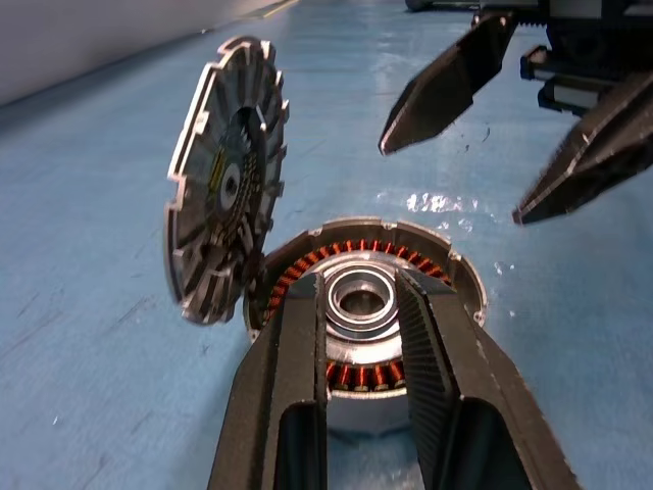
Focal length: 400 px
<question>Where along the depth axis is the spot at pixel column 596, row 14, counting from the camera?
A: 6 cm B: 14 cm C: 3 cm D: 29 cm</question>
<answer>B</answer>
<question>Depth-wise, the spot at pixel column 134, row 314 or the spot at pixel column 480, row 389: which comes first?
A: the spot at pixel column 480, row 389 B: the spot at pixel column 134, row 314</question>
<answer>A</answer>
<question>If I'm looking through this camera, how far away is the spot at pixel column 172, row 212?
A: 29 cm B: 14 cm C: 10 cm D: 20 cm</question>
<answer>C</answer>
<question>Estimate depth: the spot at pixel column 609, row 186.
A: 11 cm B: 6 cm</question>
<answer>A</answer>
<question>Say how far the spot at pixel column 504, row 339 is from the spot at pixel column 172, row 212.
A: 7 cm B: 5 cm C: 10 cm D: 15 cm</question>
<answer>D</answer>
<question>Which is closer to the camera if you compare the spot at pixel column 504, row 339 and the spot at pixel column 316, row 276?
A: the spot at pixel column 316, row 276 B: the spot at pixel column 504, row 339</question>
<answer>A</answer>
<question>Give the 3D distance separating the spot at pixel column 596, row 14 and the spot at pixel column 480, row 389.
A: 65 cm B: 14 cm C: 31 cm</question>
<answer>B</answer>
<question>What is the direct line distance between the spot at pixel column 316, row 276 and the spot at pixel column 134, row 314?
A: 4 cm B: 28 cm C: 7 cm D: 14 cm</question>
<answer>D</answer>
